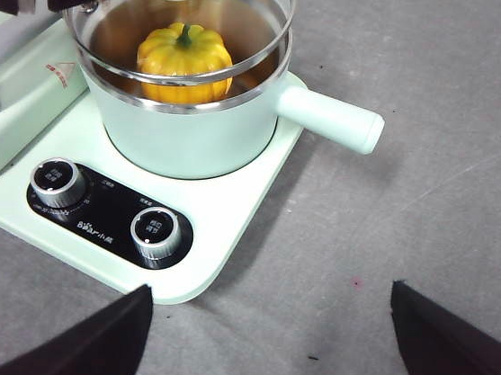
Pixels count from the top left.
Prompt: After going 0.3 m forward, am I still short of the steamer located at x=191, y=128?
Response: no

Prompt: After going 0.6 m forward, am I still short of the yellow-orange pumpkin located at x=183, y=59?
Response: no

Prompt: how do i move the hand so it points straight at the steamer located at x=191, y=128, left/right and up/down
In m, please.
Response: left by 0.055 m, then up by 0.017 m

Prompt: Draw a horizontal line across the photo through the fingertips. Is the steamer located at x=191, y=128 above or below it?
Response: above

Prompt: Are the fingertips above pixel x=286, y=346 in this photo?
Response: yes

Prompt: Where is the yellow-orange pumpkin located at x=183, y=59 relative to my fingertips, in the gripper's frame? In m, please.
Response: left by 0.071 m, then up by 0.058 m, then forward by 0.245 m

